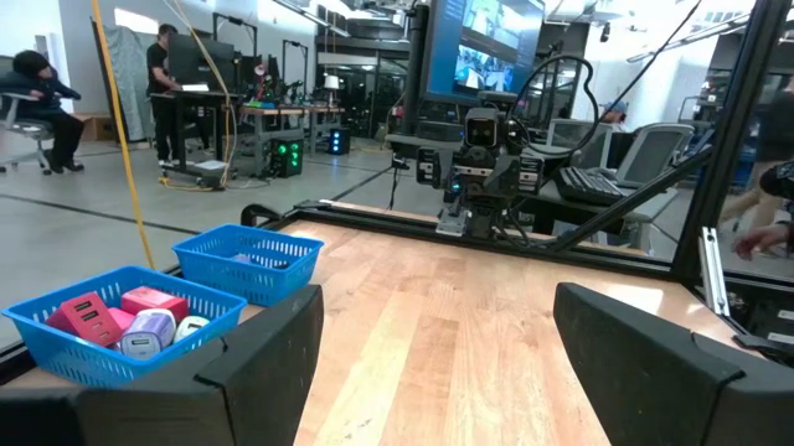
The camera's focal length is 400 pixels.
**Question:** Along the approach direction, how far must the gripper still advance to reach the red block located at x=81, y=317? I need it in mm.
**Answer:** 171 mm

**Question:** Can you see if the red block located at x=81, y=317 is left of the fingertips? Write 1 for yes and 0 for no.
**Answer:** 1

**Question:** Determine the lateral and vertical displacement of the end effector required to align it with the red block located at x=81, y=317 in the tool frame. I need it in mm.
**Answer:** left: 261 mm and down: 117 mm

